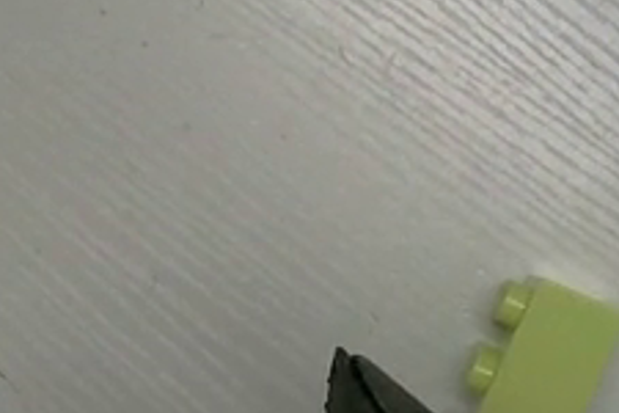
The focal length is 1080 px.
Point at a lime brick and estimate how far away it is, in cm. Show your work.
Pixel: (543, 375)
Edge pixels: (474, 347), (589, 398)
Apparent size = sqrt((589 - 474)^2 + (398 - 347)^2) = 126 px
True size ≈ 2.6 cm
Distance = focal length * true size / apparent size = 1080 * 2.6 / 126 = 22.3 cm
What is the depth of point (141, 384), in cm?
27.5
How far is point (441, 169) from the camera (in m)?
0.26
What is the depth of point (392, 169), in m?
0.26
